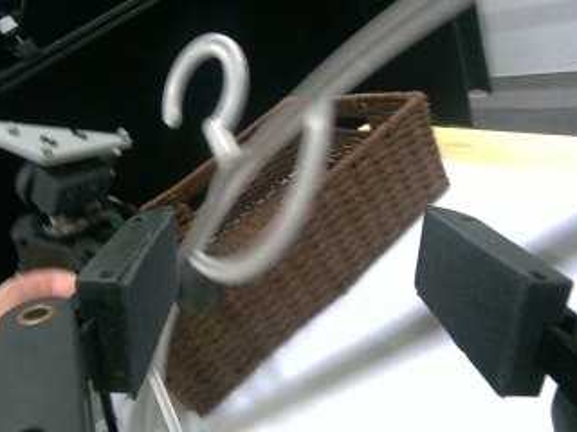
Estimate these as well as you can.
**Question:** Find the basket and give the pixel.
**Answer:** (x=330, y=224)

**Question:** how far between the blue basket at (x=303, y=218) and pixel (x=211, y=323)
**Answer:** I can't spot any blue basket.

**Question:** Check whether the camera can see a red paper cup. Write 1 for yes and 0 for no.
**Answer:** 0

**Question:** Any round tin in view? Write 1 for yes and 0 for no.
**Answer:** 0

